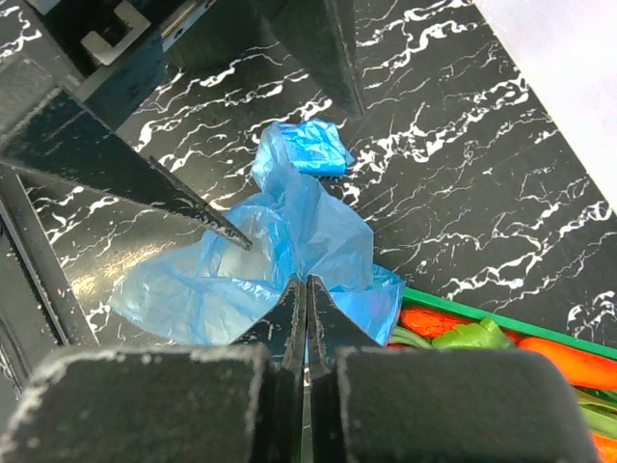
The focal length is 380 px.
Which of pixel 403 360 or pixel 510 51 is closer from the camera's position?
pixel 403 360

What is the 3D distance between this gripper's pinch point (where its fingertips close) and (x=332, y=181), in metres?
0.386

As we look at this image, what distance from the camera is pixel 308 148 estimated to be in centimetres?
48.8

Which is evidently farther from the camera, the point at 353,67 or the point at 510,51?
the point at 510,51

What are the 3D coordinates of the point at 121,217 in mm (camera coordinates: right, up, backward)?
(-254, 24, -501)

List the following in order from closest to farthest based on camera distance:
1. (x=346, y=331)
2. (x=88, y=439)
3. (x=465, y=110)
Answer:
(x=88, y=439)
(x=346, y=331)
(x=465, y=110)

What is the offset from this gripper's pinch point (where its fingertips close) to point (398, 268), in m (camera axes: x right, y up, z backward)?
(0.118, -0.025, -0.360)

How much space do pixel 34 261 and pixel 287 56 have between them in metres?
0.446

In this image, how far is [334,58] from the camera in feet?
0.548

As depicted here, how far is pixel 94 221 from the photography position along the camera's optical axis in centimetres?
49.8

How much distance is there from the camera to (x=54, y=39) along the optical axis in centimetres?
11.4

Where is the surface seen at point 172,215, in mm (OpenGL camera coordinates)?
(-188, 27, -505)

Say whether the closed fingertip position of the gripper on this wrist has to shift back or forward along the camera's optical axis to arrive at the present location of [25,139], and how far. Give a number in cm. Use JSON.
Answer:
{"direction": "back", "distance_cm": 6.4}

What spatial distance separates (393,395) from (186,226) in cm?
50.4

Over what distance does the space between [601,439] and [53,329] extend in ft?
2.170

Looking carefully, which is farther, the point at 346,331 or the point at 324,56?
the point at 324,56

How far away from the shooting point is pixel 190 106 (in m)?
0.528

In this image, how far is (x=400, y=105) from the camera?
0.543 m

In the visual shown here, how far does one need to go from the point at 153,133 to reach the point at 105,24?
430 mm

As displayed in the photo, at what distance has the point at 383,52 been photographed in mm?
554

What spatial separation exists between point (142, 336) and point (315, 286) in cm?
43.0

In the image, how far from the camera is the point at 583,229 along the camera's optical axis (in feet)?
1.738

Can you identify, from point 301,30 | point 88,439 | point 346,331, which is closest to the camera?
point 88,439

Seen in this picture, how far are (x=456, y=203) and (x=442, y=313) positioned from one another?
0.162 meters

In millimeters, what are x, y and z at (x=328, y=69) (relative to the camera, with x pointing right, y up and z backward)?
(8, 78, -177)

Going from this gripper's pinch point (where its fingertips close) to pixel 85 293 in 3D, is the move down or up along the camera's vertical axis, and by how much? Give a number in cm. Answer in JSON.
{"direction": "down", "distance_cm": 5.6}

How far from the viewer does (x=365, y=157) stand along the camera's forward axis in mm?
529
